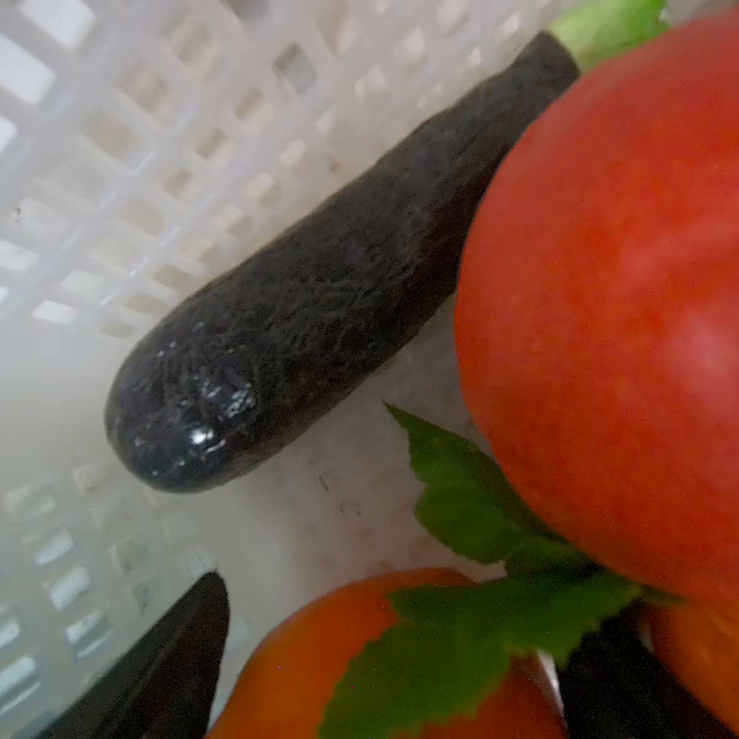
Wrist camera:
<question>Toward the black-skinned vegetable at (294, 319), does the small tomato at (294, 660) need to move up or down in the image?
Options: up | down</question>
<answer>up</answer>
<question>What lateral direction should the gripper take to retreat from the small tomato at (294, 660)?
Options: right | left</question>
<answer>right</answer>
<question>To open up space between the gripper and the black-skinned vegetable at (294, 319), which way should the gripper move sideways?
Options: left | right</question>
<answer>right</answer>
